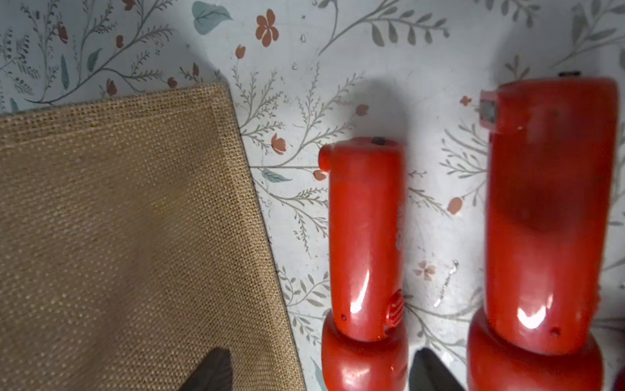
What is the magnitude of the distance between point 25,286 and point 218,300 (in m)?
0.083

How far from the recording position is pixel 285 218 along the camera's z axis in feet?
0.699

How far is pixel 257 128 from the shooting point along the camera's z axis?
20.3cm

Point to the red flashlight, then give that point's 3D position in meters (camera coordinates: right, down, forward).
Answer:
[364, 246], at (0.023, 0.021, 0.145)

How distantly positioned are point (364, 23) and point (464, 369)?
0.562 ft

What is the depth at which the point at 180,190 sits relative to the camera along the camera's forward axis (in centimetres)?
16.9

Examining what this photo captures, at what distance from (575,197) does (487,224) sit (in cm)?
2.8

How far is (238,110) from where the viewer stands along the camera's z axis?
207mm

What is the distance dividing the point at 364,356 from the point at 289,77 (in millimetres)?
138

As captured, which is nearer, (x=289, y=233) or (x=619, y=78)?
(x=619, y=78)

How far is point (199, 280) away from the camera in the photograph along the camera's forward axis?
174 millimetres

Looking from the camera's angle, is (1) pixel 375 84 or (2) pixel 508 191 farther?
(1) pixel 375 84

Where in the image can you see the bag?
(72, 246)

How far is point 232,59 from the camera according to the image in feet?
0.648

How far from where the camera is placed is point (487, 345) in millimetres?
126

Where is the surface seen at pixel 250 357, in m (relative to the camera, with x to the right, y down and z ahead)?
(-0.036, 0.088, 0.201)

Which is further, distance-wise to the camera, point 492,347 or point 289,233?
point 289,233

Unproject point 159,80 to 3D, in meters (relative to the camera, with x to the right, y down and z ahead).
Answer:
(-0.109, -0.078, 0.239)

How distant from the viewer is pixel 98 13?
0.836ft
